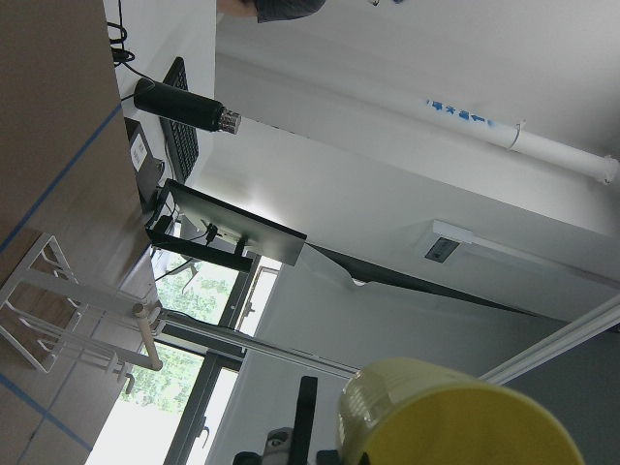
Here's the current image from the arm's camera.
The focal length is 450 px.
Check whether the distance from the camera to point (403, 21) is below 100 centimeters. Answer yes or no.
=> no
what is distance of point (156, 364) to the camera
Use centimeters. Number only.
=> 74
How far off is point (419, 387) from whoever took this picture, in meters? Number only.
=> 0.20
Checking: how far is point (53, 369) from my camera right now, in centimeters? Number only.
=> 77
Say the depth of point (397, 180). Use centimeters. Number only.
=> 242
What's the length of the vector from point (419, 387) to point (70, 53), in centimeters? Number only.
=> 56
